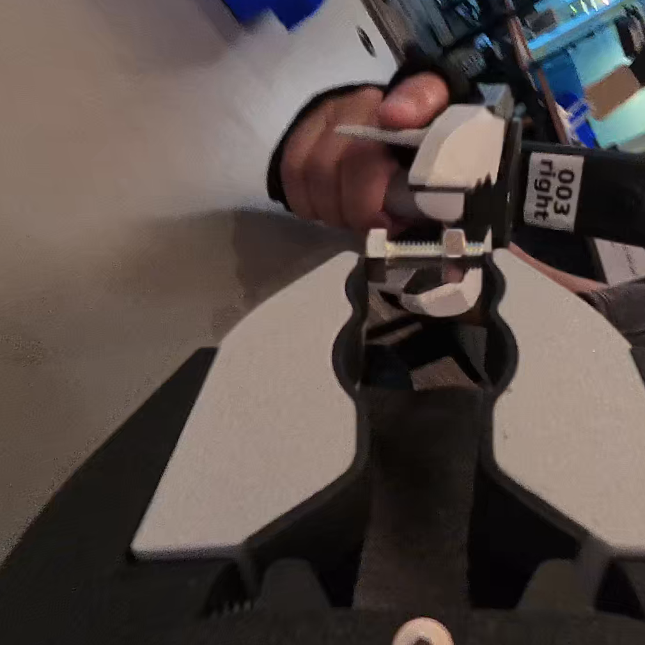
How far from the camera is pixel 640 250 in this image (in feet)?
2.29

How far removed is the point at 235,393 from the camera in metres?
0.09

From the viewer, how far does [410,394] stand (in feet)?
1.33

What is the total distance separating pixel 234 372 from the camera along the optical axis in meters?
0.09

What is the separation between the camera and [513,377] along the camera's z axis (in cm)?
8.2

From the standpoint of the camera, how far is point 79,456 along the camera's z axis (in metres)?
0.18

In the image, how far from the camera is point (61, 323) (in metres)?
0.19

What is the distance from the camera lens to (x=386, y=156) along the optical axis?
8.97 inches

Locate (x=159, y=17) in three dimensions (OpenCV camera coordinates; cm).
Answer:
(-8.3, -16.3, 29.1)

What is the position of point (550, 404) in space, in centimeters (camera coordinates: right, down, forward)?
(3.6, 1.3, 7.6)

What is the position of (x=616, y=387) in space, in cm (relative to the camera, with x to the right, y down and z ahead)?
(4.8, 1.1, 7.7)

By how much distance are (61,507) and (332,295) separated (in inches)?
2.23

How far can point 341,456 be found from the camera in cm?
7.5
